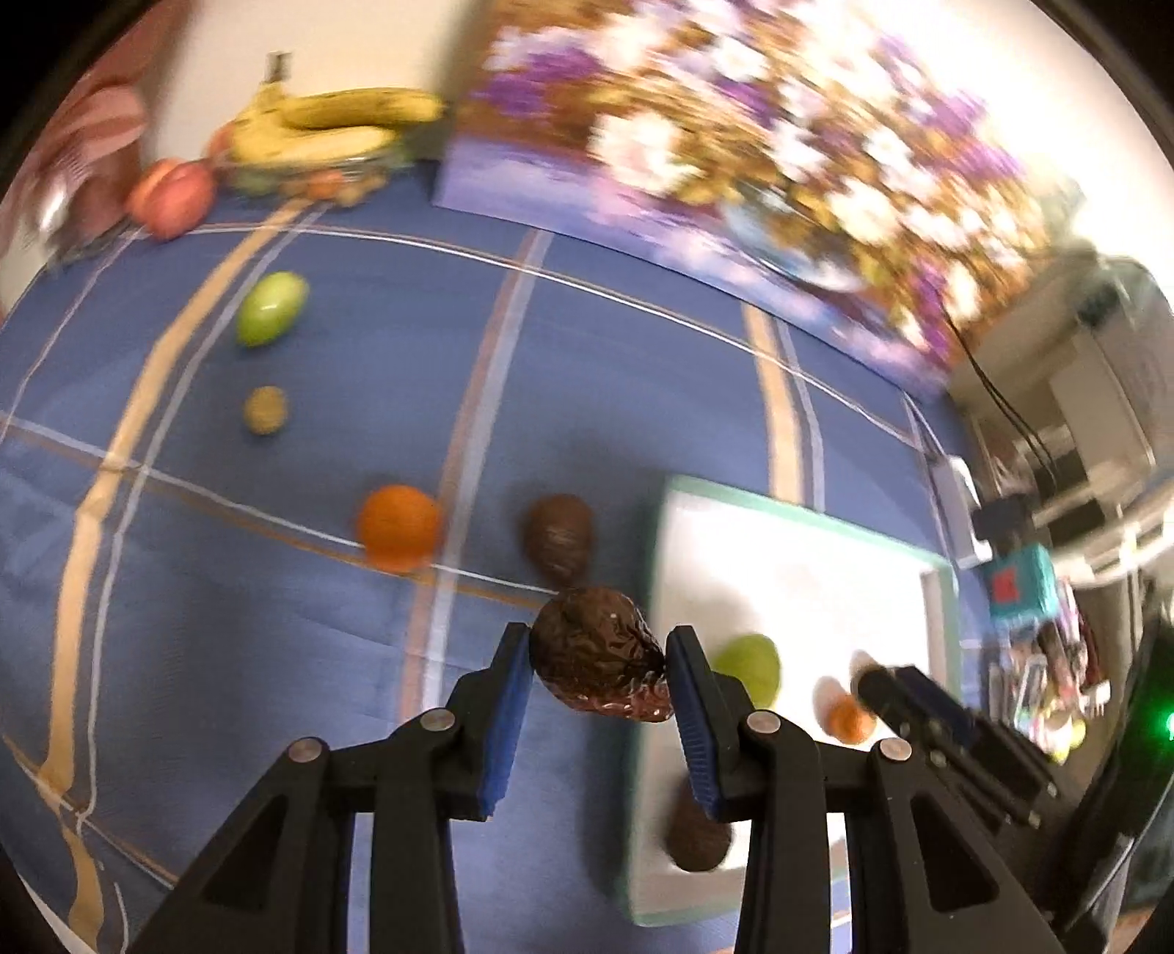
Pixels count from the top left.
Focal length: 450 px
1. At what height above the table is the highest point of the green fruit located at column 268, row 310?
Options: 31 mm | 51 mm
31 mm
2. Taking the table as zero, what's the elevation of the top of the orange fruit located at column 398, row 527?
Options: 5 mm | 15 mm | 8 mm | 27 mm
27 mm
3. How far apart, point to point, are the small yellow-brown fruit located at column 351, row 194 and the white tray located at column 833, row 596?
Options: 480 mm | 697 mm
480 mm
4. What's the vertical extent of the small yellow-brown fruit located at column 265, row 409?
17 mm.
